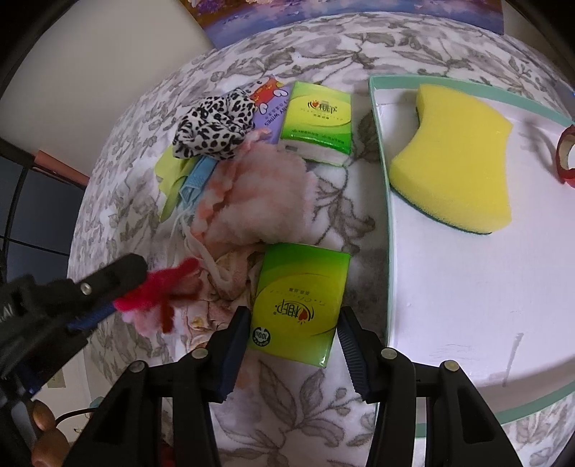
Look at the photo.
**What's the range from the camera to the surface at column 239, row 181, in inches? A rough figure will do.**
5 in

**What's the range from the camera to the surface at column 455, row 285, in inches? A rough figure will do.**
4 in

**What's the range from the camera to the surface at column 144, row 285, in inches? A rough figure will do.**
4 in

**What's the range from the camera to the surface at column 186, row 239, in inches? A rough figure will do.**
6 in

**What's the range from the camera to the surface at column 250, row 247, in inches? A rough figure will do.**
5 in

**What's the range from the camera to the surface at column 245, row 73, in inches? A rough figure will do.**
8 in

